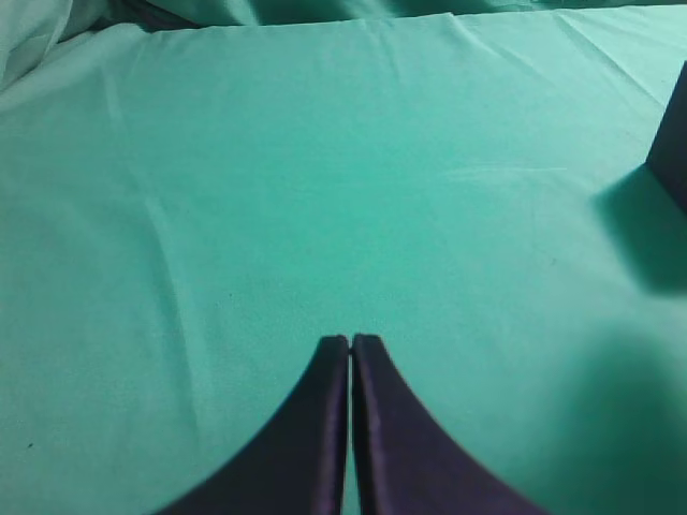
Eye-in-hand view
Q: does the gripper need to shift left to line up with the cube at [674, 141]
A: nope
